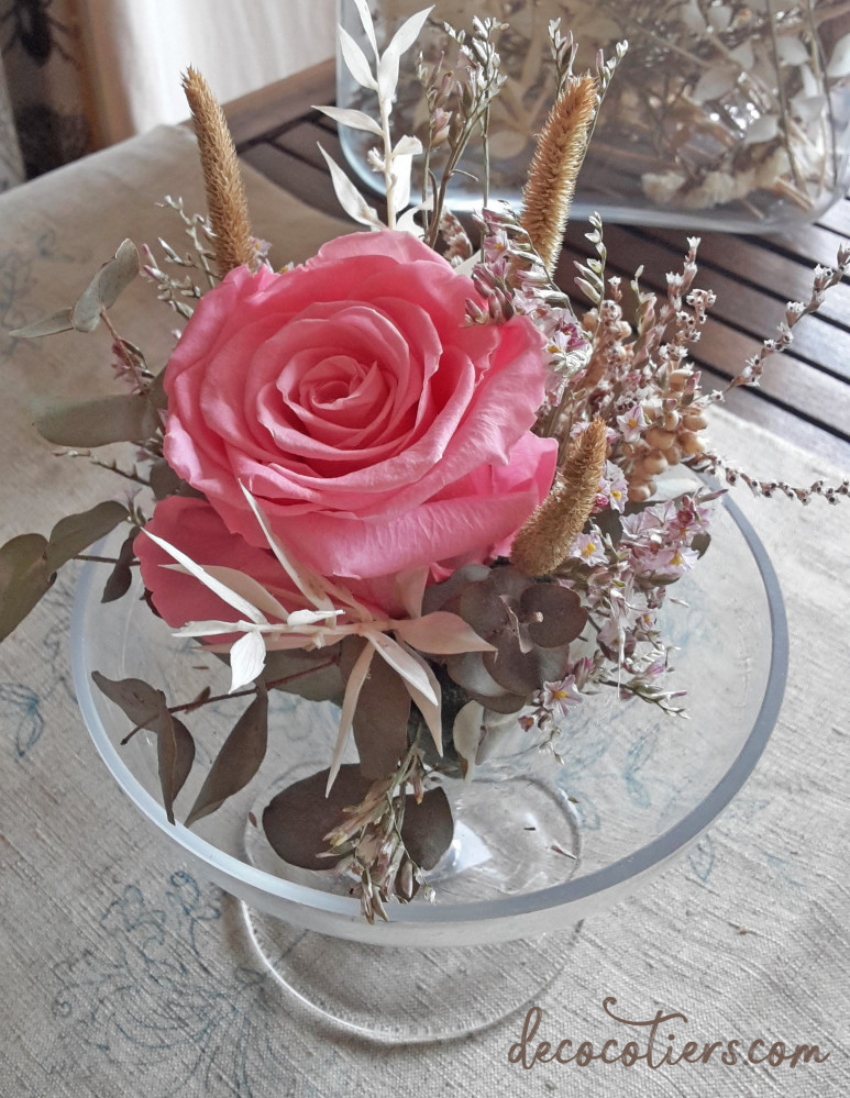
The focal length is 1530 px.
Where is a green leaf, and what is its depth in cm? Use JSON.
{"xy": [158, 723], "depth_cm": 27.5}
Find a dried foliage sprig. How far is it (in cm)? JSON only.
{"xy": [220, 177], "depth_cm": 25.6}
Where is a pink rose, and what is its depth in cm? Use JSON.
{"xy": [361, 409], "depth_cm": 24.8}
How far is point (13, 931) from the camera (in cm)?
34.3
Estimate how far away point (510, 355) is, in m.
0.249
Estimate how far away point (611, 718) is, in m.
0.332
